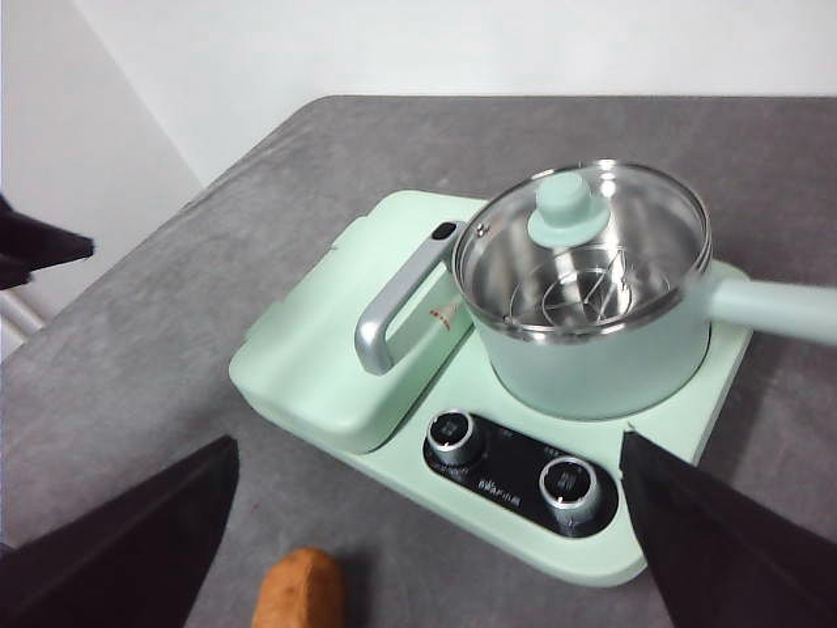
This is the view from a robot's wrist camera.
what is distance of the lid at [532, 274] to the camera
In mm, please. 402 mm
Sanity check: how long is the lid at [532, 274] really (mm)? 153 mm
